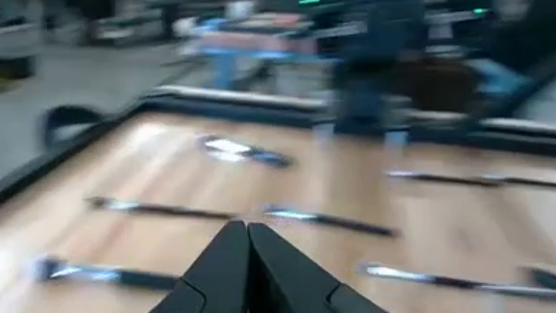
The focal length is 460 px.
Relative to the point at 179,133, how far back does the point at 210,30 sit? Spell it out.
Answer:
One thousand seven hundred seventy-eight millimetres.
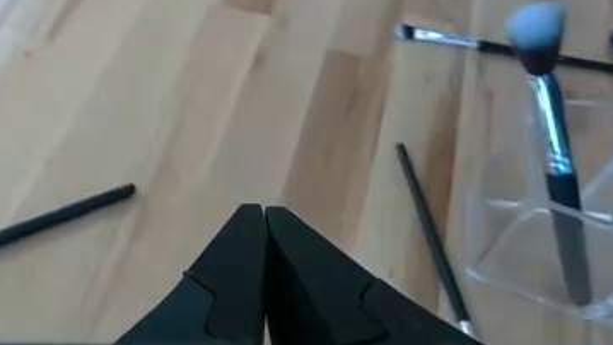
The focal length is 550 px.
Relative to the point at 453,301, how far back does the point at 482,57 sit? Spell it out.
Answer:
Ninety-four millimetres.
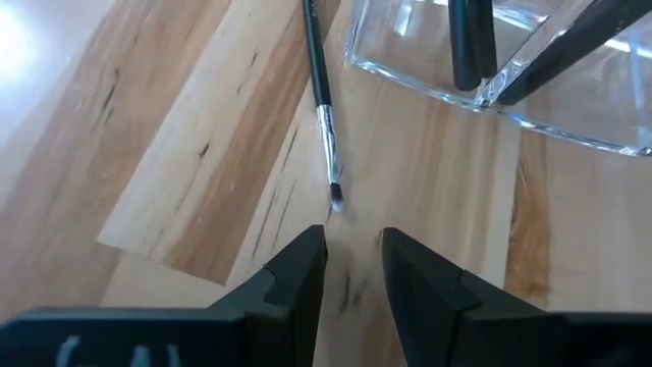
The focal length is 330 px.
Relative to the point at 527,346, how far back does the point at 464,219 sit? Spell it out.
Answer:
Seventy-four millimetres.
